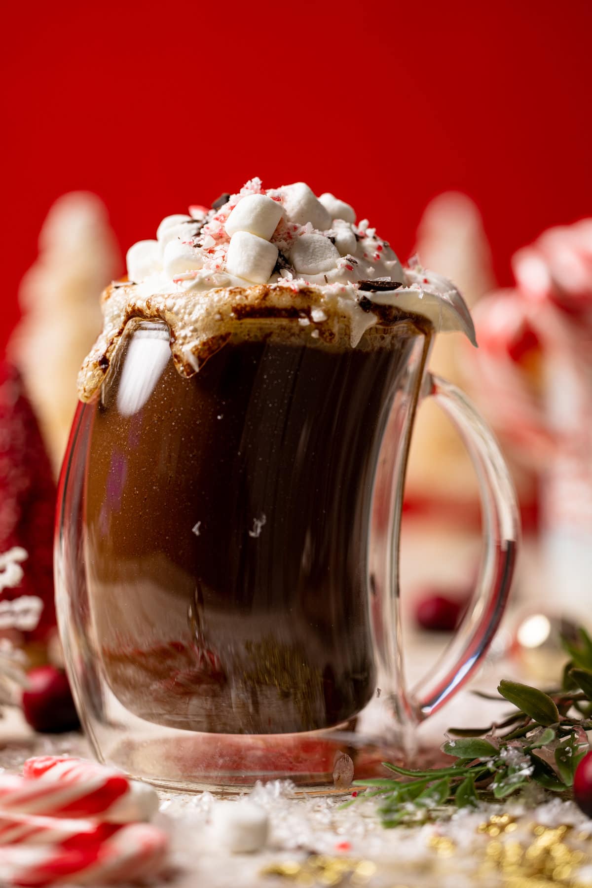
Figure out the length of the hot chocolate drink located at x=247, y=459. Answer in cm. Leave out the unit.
12.0
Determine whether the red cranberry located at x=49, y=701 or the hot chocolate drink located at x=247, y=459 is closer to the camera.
hot chocolate drink
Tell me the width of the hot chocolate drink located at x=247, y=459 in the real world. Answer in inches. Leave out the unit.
2.7
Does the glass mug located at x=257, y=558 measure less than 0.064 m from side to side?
no
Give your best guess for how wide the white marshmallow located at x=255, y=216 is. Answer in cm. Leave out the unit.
1.3
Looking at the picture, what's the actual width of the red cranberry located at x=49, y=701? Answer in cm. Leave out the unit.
1.3
